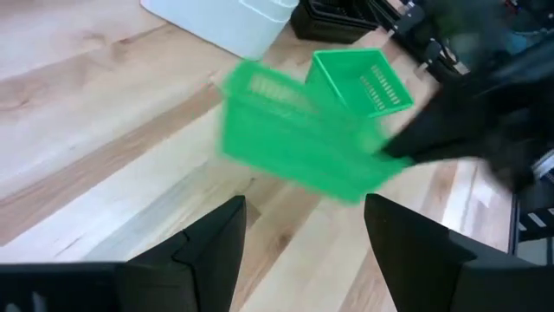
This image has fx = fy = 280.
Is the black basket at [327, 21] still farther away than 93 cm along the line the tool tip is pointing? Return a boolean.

False

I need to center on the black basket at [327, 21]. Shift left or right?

Right

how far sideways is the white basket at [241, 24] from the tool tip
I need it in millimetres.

Left by 60 mm

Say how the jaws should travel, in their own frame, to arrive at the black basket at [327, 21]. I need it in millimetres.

Right by 66 mm, up by 111 mm, forward by 407 mm

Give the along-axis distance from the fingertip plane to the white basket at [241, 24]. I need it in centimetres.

About 29.4 cm

